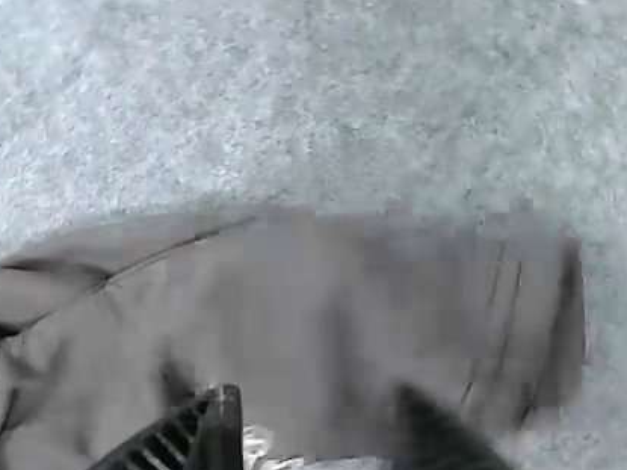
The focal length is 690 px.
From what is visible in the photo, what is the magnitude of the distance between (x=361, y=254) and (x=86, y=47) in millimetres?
129

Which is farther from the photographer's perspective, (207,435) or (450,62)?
(450,62)

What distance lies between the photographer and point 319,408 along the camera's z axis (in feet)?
0.84

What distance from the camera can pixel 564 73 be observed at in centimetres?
25.3

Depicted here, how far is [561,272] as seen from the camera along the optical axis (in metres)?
0.25

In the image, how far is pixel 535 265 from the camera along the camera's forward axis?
25.4 cm

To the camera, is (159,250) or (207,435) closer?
(207,435)

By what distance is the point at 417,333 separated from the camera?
0.835ft

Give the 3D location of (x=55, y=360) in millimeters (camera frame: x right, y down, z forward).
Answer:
(-100, 49, 260)

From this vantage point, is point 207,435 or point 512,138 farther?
point 512,138

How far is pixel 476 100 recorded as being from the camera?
0.25 metres

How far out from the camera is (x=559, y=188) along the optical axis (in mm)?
253

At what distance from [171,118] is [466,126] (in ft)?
0.35

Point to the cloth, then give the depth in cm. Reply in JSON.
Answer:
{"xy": [260, 318], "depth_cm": 25.6}

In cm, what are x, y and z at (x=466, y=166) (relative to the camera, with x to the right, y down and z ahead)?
(5.5, -2.4, 25.4)

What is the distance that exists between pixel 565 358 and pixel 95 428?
175 millimetres

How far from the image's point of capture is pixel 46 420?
0.25 metres

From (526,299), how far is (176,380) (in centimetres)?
13.3
